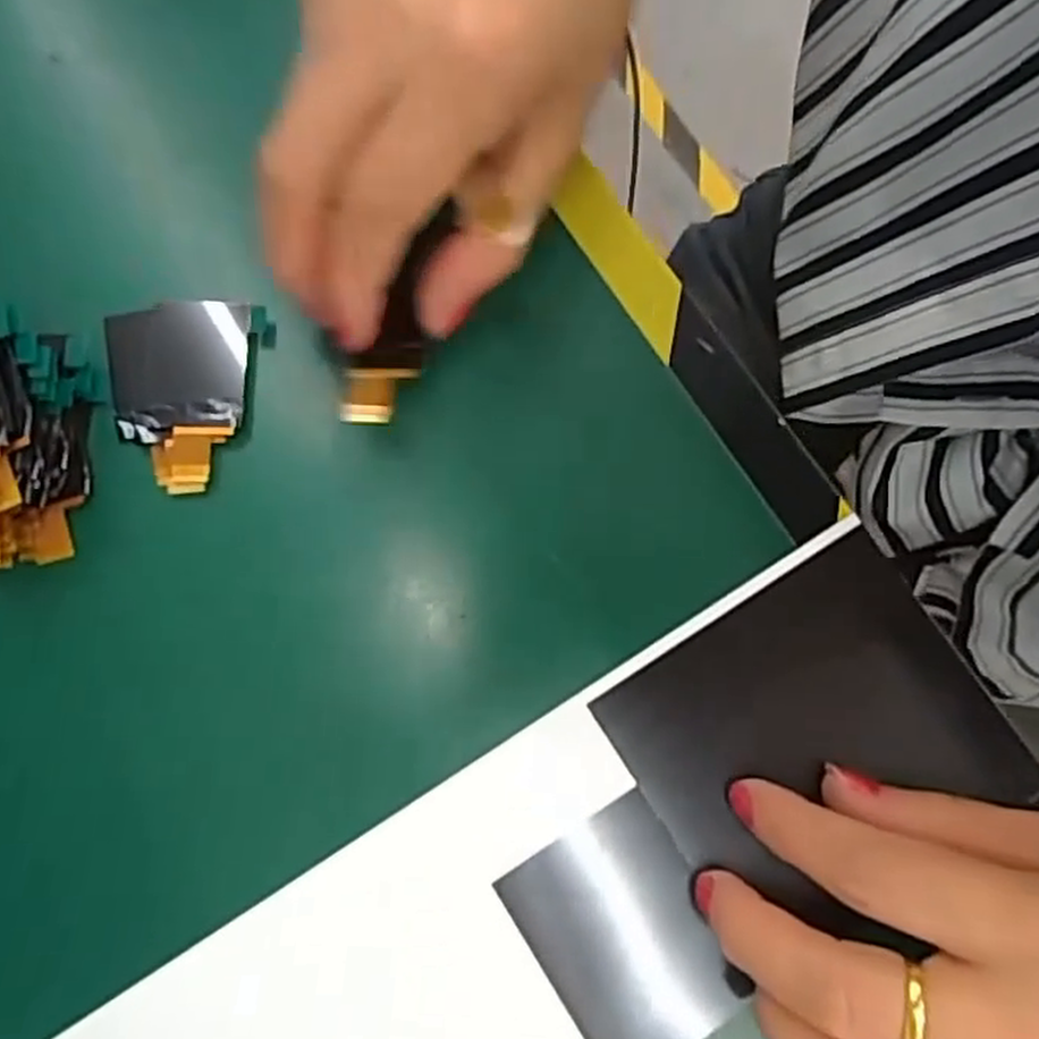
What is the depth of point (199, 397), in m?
0.25
